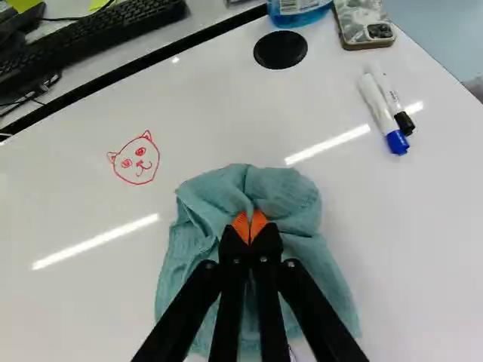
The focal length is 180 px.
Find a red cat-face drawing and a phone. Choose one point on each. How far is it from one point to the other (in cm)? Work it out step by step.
Red cat-face drawing: pixel (136, 162), depth: about 27.1 cm
Phone: pixel (364, 24), depth: about 28.2 cm
Gap across the image: about 42.2 cm
Depth gap = 28.2 - 27.1 = 1.1 cm
Distance = sqrt(gap across the image^2 + depth gap^2) = sqrt(42.2^2 + 1.1^2) = 42.2 cm
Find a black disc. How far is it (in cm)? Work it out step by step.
Location: (281, 49)
Edge pixels: (254, 56), (306, 43)
Size in the image = sqrt((306 - 254)^2 + (56 - 43)^2) = 54 px
Physical size: about 8.9 cm
Depth = focal length * physical size / size in the image = 180 * 8.9 / 54 = 29.7 cm
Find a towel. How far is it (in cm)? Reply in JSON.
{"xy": [212, 197], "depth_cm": 19.5}
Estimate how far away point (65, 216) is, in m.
0.26
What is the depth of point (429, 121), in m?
0.23
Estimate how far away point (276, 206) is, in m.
0.18
